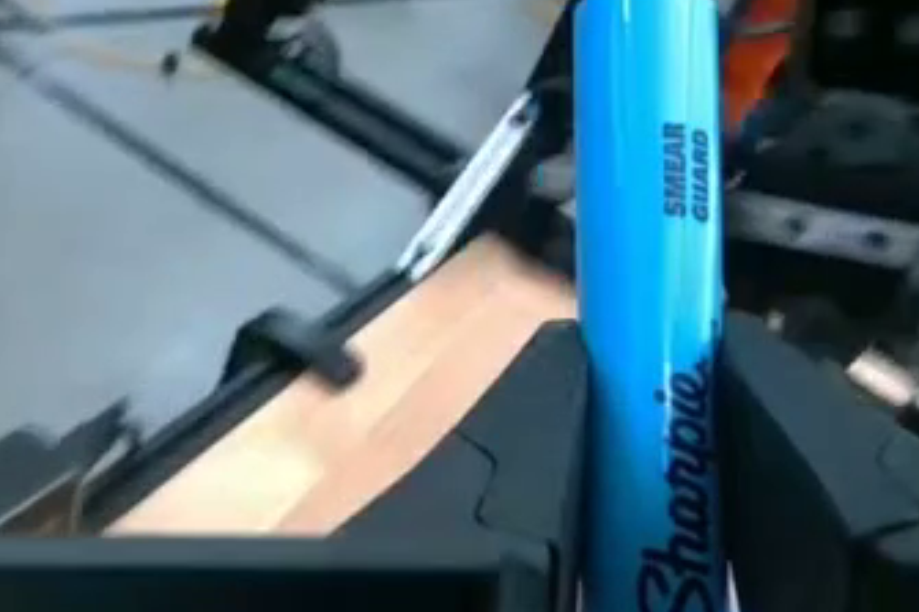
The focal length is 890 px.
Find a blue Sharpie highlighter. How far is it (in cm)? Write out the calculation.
Pixel: (657, 174)
Edge pixels: (583, 334), (720, 332)
Span in the image = sqrt((720 - 583)**2 + (334 - 332)**2) = 137 px
True span ~ 1.5 cm
Distance from the camera = focal length * true span / span in the image = 890 * 1.5 / 137 = 9.7 cm
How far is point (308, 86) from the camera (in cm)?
69.9
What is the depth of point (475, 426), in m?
0.08
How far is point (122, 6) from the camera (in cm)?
267.4
